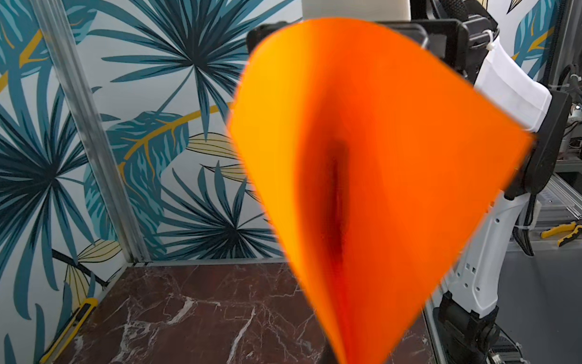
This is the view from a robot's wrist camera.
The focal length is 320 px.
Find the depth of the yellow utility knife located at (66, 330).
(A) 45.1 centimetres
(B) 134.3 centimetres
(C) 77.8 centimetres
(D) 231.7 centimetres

(C) 77.8 centimetres

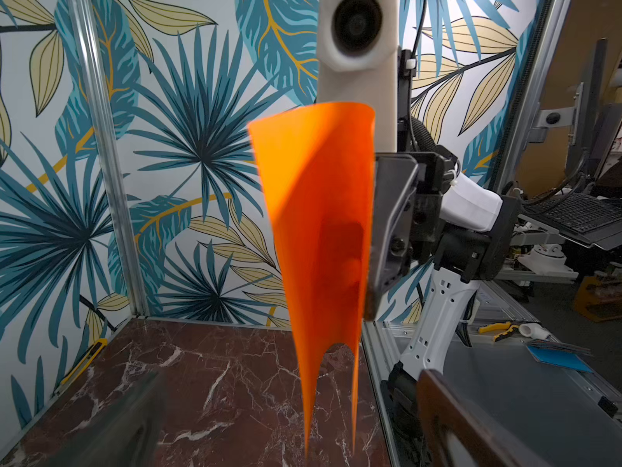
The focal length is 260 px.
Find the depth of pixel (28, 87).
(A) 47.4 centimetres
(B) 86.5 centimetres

(A) 47.4 centimetres

